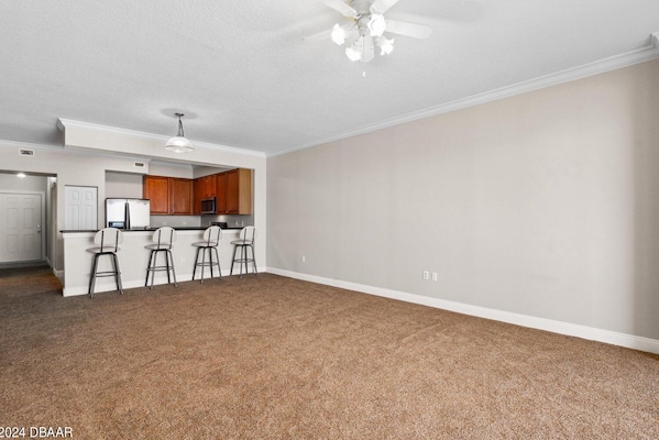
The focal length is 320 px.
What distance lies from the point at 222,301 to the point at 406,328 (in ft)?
8.61

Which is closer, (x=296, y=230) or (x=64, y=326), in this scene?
(x=64, y=326)

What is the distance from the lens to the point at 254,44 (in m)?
2.71

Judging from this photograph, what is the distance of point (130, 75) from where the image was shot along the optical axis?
3267 millimetres

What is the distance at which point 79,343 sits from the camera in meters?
3.10

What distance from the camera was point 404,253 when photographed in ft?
15.2

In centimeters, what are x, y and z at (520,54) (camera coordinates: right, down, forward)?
(172, -149, 286)

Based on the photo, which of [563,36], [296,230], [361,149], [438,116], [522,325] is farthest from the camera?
[296,230]

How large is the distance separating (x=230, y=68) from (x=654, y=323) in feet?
14.7

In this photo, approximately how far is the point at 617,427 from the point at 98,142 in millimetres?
6486

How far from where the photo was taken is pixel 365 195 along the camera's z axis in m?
5.16

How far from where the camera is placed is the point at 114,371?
254 cm

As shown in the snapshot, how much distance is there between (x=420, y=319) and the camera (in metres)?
3.74

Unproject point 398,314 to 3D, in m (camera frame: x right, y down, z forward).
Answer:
(0.86, 1.16, 3.97)

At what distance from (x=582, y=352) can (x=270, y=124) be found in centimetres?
464

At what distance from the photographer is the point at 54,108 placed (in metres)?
4.18

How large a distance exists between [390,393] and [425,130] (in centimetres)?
341

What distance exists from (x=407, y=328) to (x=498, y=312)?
44.8 inches

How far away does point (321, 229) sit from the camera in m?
5.90

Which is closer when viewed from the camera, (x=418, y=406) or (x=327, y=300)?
(x=418, y=406)

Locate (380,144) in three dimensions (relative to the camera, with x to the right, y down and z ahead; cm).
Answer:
(79, -117, 499)

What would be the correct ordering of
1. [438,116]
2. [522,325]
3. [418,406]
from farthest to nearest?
[438,116] → [522,325] → [418,406]

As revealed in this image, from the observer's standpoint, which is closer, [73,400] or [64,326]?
[73,400]
